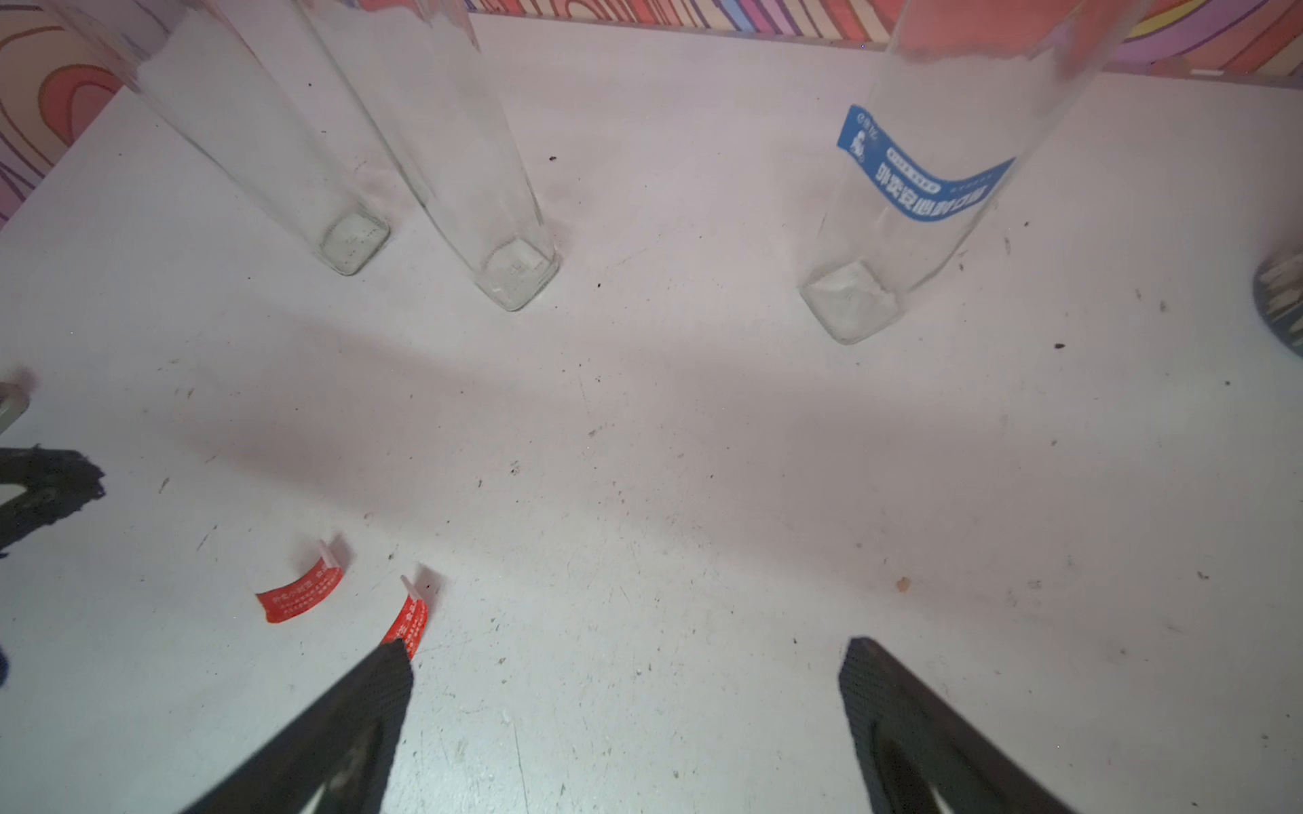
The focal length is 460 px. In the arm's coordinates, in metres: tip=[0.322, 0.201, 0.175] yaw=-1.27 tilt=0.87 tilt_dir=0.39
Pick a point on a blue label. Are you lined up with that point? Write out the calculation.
Blue label: at (916, 177)
Spot straight below the gripper: (661, 635)
Offset right in the image ~ 0.109 m
Offset up in the image ~ 0.160 m
Image right, in the arm's axes = (cos(yaw), sin(yaw)) = (cos(-1.27), sin(-1.27)) = (0.296, -0.955)
Image up, in the arm's axes = (-sin(yaw), cos(yaw)) = (0.955, 0.296)
Move = offset right * image right + offset up * image up = 0.109 * (0.296, -0.955) + 0.160 * (0.955, 0.296) = (0.185, -0.057) m
Target = tip + move = (0.322, 0.201) + (0.185, -0.057) = (0.507, 0.144) m
Length of the move = sqrt(0.185**2 + (-0.057)**2) = 0.194 m
Lined up (within 0.02 m)? 0.194 >= 0.02, so no
